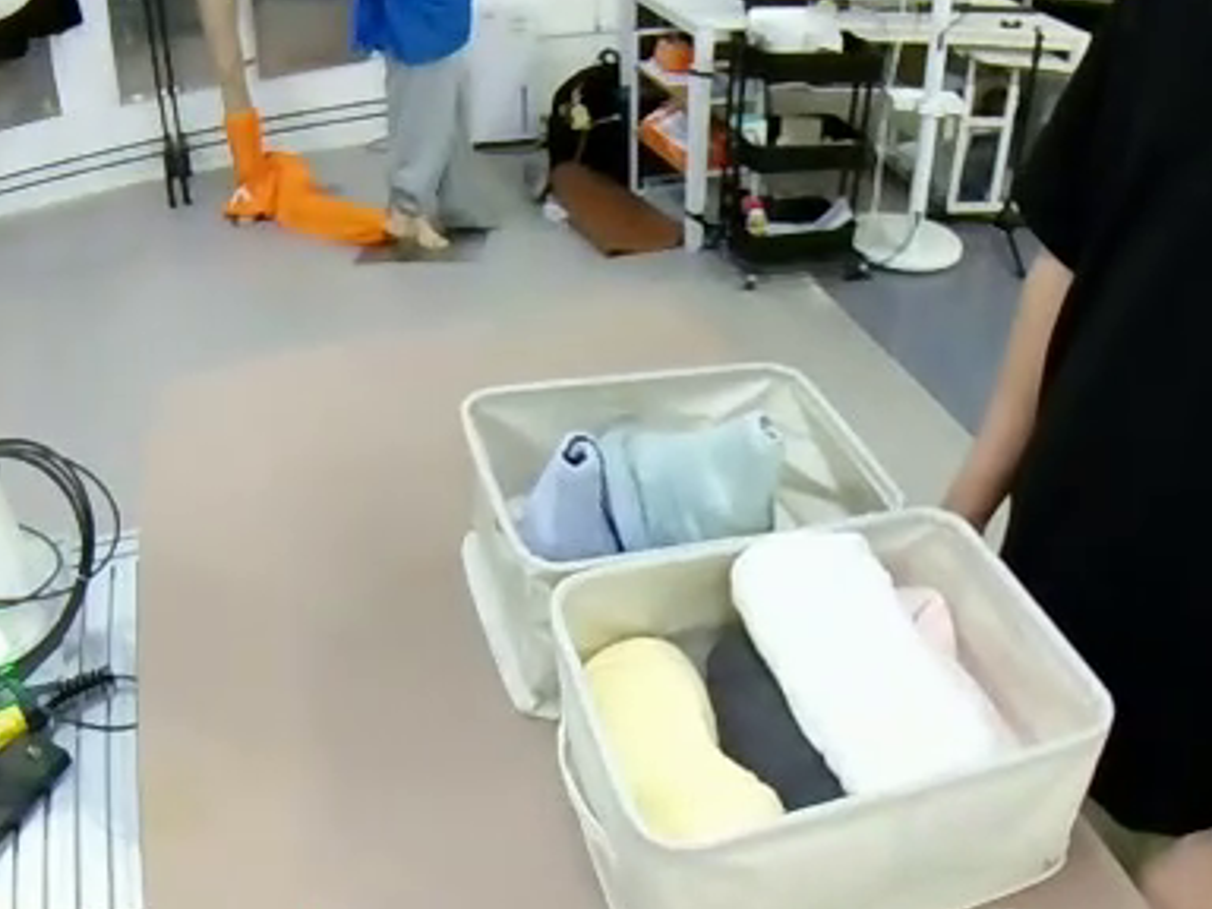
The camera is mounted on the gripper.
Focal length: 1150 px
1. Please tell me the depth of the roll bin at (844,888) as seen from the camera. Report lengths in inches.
23.8 inches
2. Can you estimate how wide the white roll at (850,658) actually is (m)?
0.091 metres
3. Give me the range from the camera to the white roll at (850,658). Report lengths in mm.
659 millimetres
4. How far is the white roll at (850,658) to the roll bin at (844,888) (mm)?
135 millimetres
